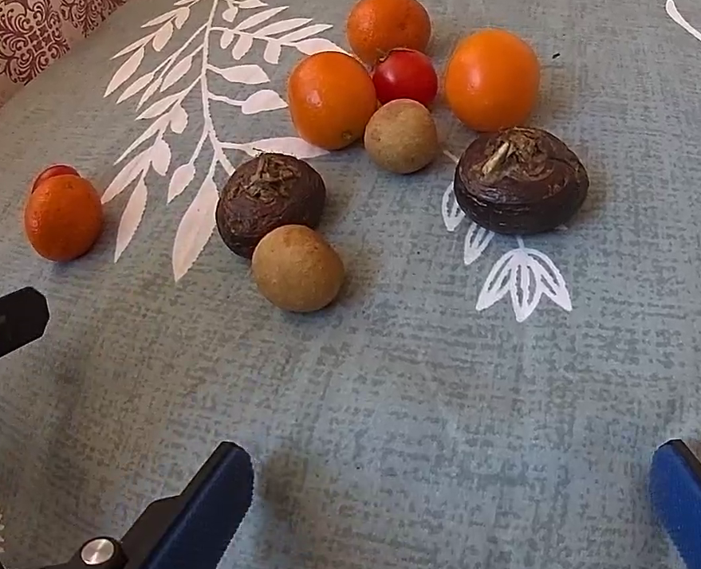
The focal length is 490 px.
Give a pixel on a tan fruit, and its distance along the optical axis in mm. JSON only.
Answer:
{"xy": [297, 268], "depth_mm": 136}

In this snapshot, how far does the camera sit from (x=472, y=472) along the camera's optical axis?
0.107m

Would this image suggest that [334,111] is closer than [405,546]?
No

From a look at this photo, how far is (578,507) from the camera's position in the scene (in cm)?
9.4

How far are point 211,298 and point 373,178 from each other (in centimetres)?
7.2

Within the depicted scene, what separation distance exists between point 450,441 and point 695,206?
0.114 m

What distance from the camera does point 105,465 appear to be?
0.135 metres

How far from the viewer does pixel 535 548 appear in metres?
0.091

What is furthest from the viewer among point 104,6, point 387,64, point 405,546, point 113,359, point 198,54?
point 104,6

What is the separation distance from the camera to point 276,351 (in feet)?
0.469

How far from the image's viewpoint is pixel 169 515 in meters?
0.081

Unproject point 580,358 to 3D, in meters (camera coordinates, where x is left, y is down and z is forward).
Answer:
(-0.060, 0.019, 0.118)

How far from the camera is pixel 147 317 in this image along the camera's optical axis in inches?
6.47

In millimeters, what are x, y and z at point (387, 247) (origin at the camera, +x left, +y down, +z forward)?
(-12, -12, 155)

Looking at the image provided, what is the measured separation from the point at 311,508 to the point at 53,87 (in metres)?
0.372

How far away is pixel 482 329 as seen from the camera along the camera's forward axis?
131mm

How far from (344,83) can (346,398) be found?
114 mm

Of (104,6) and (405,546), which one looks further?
(104,6)

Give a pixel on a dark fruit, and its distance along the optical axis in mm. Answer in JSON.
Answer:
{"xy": [521, 180], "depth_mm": 133}
